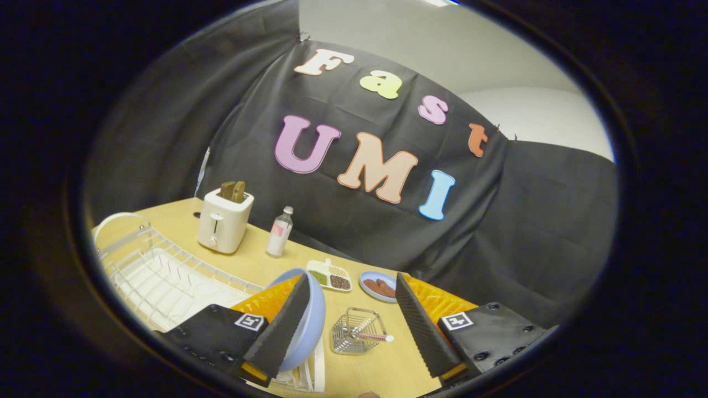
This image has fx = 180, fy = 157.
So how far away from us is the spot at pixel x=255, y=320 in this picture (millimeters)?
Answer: Approximately 60 mm.
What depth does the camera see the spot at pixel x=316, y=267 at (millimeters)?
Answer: Approximately 592 mm.
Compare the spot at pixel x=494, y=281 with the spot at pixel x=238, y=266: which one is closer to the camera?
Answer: The spot at pixel x=238, y=266.
